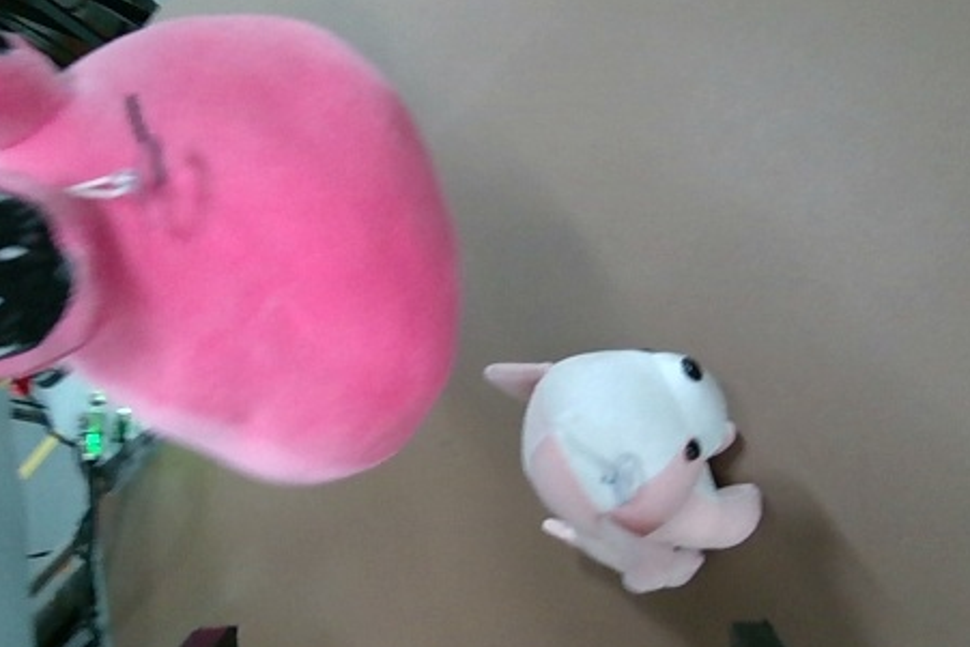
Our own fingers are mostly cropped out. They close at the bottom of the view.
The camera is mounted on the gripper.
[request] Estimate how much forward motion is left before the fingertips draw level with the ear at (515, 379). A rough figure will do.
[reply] 33 cm
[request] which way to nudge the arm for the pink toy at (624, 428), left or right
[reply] right
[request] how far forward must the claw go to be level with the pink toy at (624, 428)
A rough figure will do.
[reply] 26 cm
